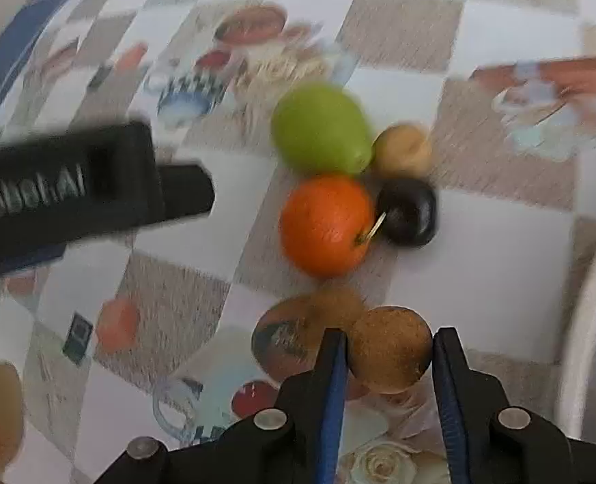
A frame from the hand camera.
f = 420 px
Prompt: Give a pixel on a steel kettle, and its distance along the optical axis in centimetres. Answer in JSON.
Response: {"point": null, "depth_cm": null}

